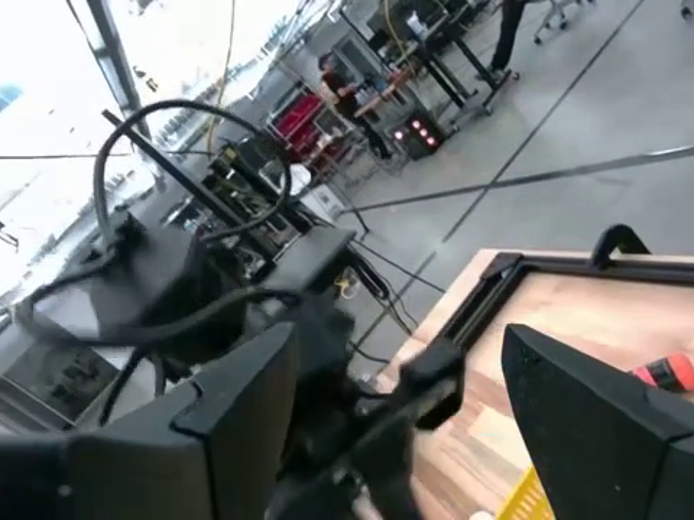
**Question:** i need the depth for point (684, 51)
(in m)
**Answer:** 2.752 m

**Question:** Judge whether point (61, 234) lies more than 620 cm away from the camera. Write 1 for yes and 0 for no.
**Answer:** 0

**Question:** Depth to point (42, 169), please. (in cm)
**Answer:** 390.1 cm

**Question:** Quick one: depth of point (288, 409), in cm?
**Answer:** 9.6 cm

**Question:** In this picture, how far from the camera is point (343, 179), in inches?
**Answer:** 209.5 in

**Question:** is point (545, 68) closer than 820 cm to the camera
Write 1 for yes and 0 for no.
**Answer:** 1

